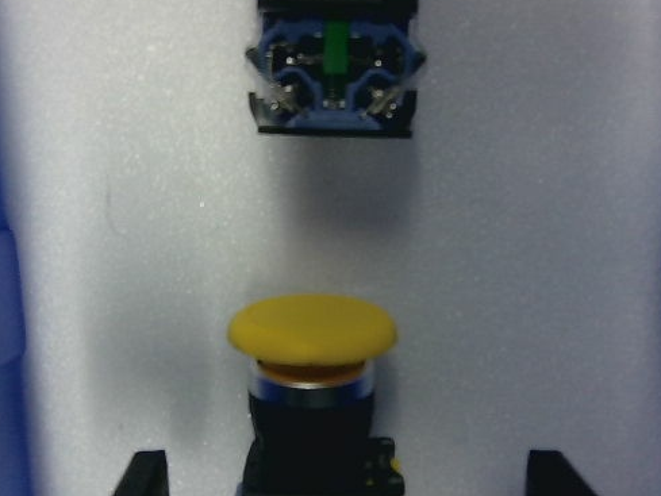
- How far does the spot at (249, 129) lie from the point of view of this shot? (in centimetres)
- 16.8 cm
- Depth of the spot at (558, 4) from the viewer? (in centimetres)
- 16.6 cm
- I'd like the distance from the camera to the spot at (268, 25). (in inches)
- 5.3 in
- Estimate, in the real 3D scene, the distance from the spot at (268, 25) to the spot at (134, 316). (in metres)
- 0.089 m
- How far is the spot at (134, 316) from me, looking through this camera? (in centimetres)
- 17.4 cm
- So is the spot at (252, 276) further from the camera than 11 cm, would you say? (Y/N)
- Y
